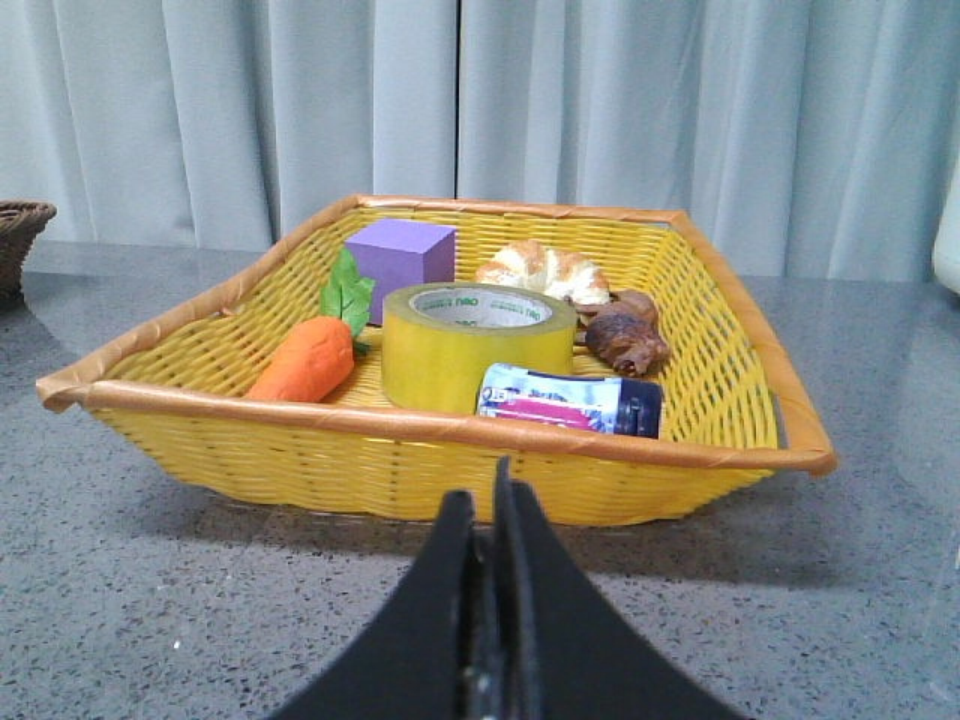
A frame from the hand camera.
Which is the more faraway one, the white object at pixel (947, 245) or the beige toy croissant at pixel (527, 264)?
the white object
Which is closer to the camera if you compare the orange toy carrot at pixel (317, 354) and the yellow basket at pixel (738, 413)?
the yellow basket
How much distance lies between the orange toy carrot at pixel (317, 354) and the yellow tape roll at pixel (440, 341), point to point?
7.2 cm
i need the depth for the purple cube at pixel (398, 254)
49.2 cm
